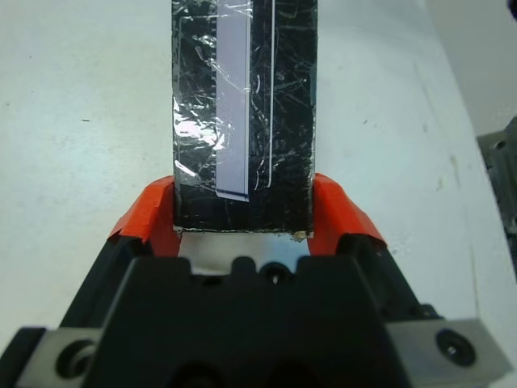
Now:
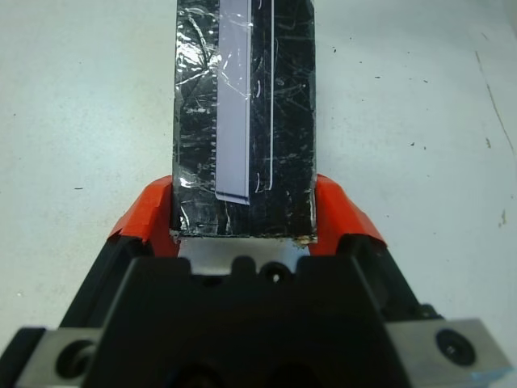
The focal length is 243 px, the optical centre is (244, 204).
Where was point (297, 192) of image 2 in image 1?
moved
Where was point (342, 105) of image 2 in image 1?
hidden
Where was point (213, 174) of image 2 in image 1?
moved
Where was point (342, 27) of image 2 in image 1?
hidden
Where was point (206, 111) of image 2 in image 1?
moved
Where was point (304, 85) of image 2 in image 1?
moved
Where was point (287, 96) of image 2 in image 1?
moved
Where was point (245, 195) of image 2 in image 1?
moved
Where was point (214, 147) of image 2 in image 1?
moved
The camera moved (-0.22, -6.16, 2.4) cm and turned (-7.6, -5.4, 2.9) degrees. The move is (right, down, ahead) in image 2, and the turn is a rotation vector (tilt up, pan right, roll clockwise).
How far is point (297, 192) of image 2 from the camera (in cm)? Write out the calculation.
Same point in image 1: it moved, so can't triangulate
Estimated depth ≈ 10.3 cm
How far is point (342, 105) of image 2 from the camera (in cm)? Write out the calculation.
Same point in image 1: hidden, so can't triangulate
Estimated depth ≈ 16.1 cm
